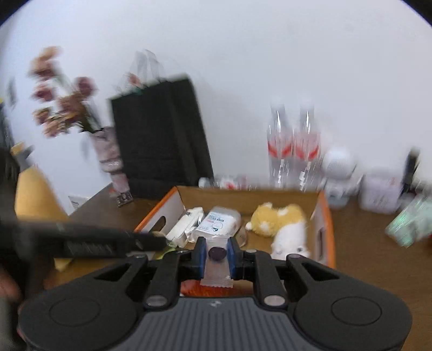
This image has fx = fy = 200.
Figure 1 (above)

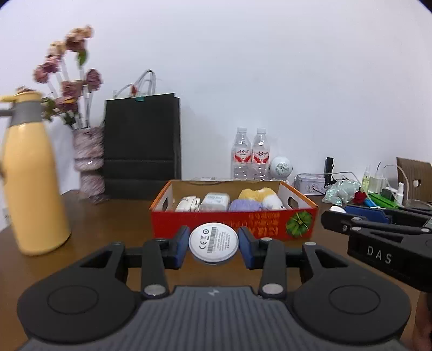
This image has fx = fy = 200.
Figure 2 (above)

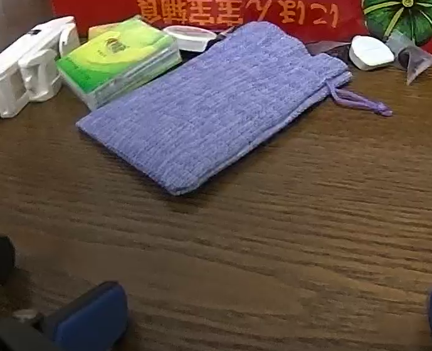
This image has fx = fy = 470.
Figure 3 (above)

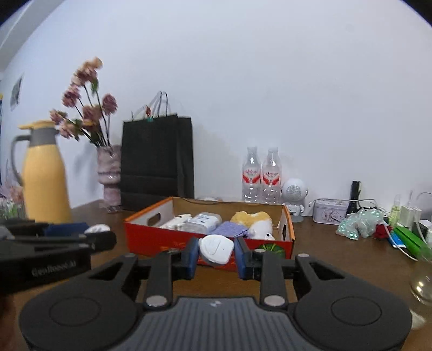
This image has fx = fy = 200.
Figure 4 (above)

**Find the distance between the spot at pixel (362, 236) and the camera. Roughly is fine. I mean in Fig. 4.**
44 cm

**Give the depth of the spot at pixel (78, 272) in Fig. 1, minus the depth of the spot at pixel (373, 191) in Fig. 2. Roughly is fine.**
-24 cm

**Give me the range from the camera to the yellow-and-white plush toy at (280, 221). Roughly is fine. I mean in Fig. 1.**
34 cm

